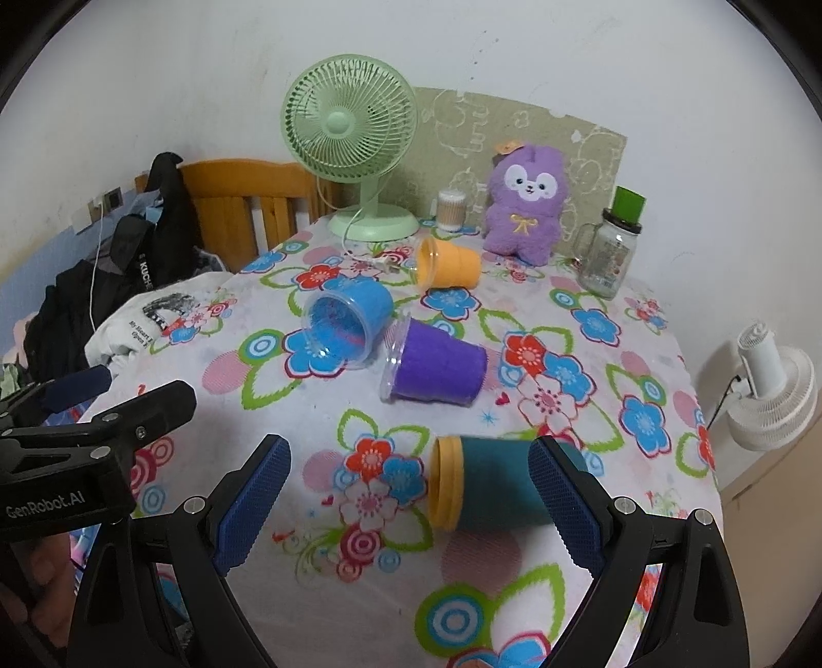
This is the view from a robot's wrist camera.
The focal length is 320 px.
Question: If a finger tracing straight across the picture must touch the purple plush toy before the green fan, does it start from the right or left?
(A) left
(B) right
Answer: (B)

Question: Suppose the right arm holds the orange cup and the left arm holds the purple plush toy, each across its width. Which arm has its fingers farther apart, left arm or right arm?
(A) right arm
(B) left arm
Answer: (B)

Question: If the robot must leave behind whichever item appears nearer the top of the photo, which of the green fan or the orange cup does it take?
(A) the green fan
(B) the orange cup
Answer: (B)

Question: After a horizontal flip of the picture, would the green fan sit further to the right or left than the purple plush toy?
(A) right
(B) left
Answer: (A)

Question: If the screen darkens row by row starting at the top, which of the orange cup or the green fan goes dark first?
(A) the green fan
(B) the orange cup
Answer: (A)

Question: Which would need a smaller patch of clear table to be put down, the orange cup or the purple plush toy?
(A) the orange cup
(B) the purple plush toy
Answer: (A)

